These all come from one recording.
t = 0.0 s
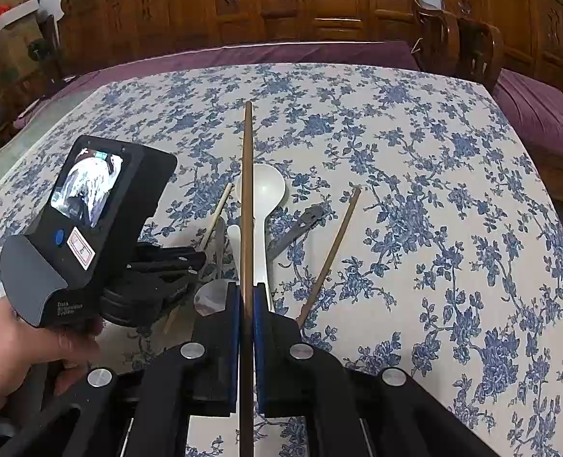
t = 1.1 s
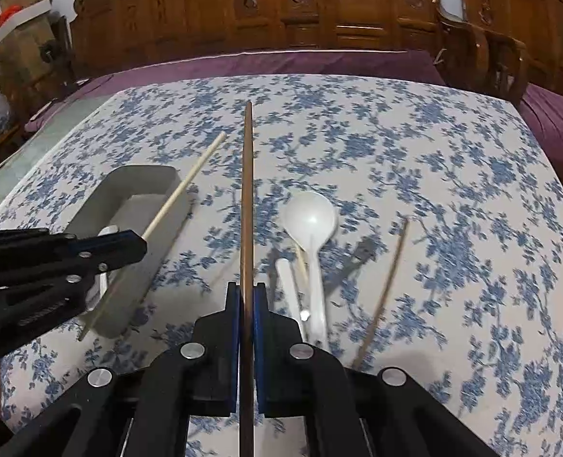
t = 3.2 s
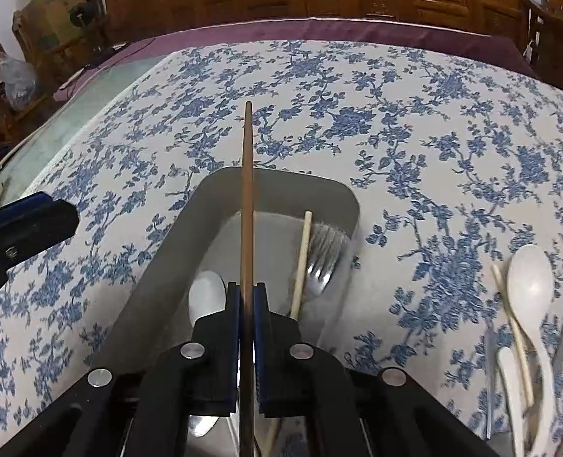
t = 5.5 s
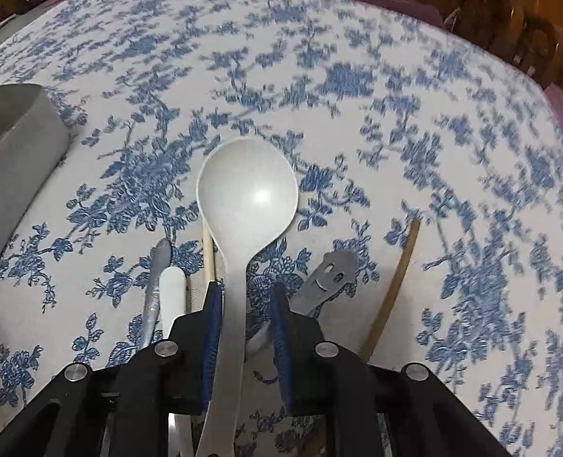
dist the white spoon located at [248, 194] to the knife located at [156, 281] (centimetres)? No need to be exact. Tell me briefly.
Roughly 7 cm.
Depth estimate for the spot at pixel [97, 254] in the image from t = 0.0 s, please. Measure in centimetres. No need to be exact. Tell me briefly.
The spot at pixel [97, 254] in the image from t = 0.0 s sits about 13 cm away.
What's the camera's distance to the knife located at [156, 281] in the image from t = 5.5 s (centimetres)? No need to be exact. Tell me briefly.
The knife located at [156, 281] in the image from t = 5.5 s sits about 15 cm away.
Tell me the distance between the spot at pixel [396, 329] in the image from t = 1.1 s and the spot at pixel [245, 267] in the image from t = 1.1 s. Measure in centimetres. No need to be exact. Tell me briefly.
Roughly 18 cm in a straight line.
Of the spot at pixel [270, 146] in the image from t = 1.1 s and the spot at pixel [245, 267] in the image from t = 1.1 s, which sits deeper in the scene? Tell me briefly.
It's the spot at pixel [270, 146] in the image from t = 1.1 s.
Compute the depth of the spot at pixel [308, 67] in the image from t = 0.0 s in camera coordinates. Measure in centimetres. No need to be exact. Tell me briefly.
59 cm or so.
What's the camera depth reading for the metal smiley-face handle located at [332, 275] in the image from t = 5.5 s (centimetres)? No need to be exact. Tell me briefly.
I'd say 15 cm.
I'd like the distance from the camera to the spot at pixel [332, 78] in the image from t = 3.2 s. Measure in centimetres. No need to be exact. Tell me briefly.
Approximately 39 cm.
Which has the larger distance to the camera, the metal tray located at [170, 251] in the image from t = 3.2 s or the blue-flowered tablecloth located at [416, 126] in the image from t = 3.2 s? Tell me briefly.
The blue-flowered tablecloth is deeper.
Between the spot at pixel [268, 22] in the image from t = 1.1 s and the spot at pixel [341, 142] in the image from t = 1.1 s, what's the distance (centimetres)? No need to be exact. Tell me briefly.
It comes to 100 cm.
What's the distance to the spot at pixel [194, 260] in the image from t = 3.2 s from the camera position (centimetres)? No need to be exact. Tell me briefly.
I'd say 23 cm.
